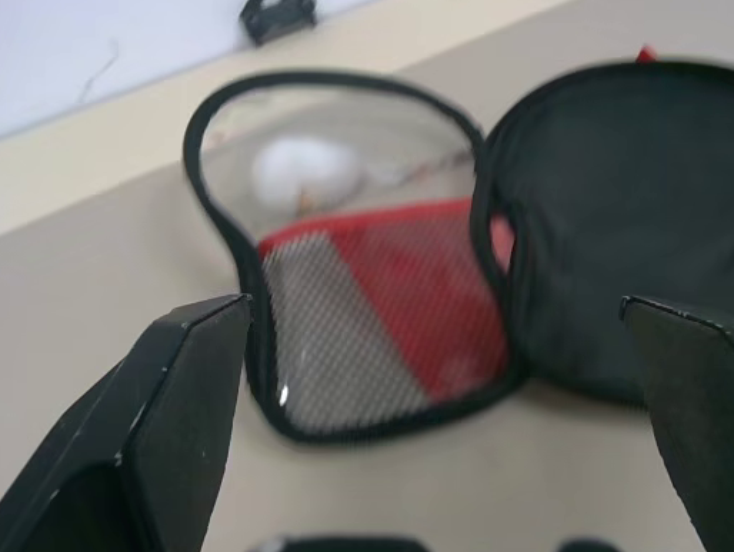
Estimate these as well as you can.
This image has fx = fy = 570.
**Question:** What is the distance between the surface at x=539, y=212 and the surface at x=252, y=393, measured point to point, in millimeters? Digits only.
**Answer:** 154

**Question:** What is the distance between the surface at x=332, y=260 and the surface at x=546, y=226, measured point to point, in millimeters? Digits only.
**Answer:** 101

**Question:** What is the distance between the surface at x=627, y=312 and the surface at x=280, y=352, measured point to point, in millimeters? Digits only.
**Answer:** 165

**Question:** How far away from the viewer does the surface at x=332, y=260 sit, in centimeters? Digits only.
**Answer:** 26.8

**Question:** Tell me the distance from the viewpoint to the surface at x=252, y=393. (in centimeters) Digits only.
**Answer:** 22.9

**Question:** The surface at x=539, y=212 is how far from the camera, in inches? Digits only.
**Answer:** 10.5

